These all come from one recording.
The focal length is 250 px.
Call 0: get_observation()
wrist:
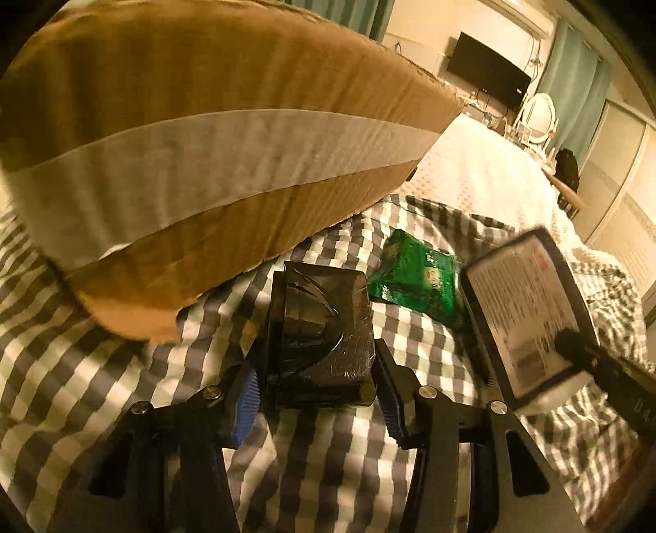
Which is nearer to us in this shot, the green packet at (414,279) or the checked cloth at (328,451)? The checked cloth
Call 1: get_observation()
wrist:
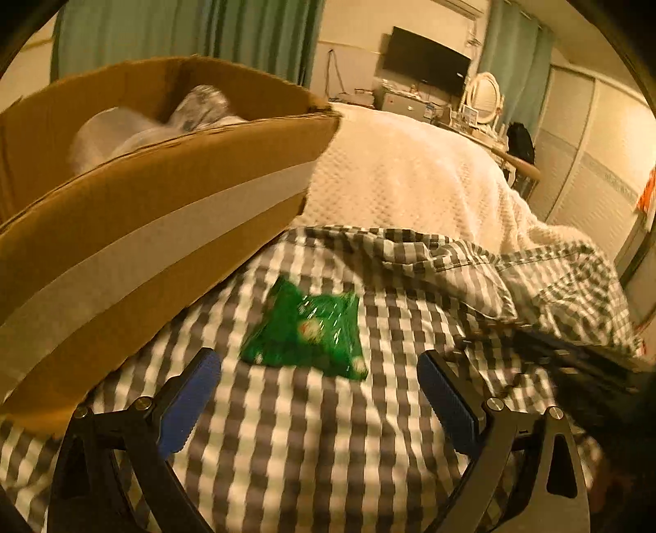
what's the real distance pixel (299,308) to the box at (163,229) 100 millimetres
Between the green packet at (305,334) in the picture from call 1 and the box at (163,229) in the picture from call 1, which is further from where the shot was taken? The green packet
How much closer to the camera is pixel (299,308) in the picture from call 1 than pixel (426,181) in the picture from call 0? 107 millimetres
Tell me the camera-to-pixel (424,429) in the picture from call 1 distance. 137 millimetres
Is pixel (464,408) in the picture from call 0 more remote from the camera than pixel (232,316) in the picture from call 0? No
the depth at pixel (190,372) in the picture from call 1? 79 millimetres
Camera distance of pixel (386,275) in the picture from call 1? 214 millimetres
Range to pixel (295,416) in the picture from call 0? 110 millimetres
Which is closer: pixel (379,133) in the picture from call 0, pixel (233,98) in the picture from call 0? Pixel (233,98) in the picture from call 0
